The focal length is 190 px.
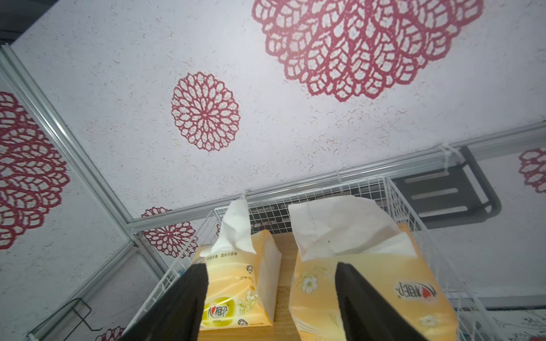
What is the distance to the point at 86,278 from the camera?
0.53 m

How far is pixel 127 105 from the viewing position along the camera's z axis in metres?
0.47

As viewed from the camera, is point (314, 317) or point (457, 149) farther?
point (457, 149)

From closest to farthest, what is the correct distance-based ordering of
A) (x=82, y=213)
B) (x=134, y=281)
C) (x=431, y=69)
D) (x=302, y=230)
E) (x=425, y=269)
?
(x=425, y=269)
(x=302, y=230)
(x=431, y=69)
(x=82, y=213)
(x=134, y=281)

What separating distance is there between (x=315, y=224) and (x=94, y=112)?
61.0 cm

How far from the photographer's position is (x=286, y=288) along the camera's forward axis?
25.0cm

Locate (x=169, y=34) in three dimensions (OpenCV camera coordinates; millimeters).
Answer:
(-206, -253, 389)

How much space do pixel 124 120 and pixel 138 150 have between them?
7.7 cm

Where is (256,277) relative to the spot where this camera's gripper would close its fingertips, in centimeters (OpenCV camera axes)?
(-1.7, 6.6, 12.1)

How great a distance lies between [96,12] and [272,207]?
544 millimetres

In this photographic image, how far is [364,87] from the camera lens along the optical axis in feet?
1.21

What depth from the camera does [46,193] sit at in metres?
0.49

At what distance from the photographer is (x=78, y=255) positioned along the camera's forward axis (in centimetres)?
52.1

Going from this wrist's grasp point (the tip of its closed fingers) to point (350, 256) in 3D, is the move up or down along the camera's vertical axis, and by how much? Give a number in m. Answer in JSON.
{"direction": "down", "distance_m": 0.034}

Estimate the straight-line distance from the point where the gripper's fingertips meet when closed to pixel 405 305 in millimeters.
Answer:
125

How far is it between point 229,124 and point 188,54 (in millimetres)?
156

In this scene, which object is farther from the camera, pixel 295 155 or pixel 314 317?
pixel 295 155

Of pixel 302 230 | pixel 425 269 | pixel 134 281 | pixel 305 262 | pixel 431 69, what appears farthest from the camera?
pixel 134 281

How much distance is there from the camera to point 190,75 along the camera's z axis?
41.5cm

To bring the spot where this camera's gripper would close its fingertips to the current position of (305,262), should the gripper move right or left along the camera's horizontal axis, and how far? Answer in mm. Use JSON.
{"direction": "right", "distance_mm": 38}

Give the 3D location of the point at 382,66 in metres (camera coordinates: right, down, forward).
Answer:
(0.205, -0.173, 0.350)

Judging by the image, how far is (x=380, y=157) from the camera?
421mm

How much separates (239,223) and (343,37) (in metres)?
0.35

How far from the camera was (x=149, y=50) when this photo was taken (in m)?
0.41

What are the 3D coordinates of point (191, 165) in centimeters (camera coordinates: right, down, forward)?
(-21.3, -0.5, 51.2)

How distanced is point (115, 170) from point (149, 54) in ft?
1.13

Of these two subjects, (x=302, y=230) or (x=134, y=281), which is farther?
(x=134, y=281)
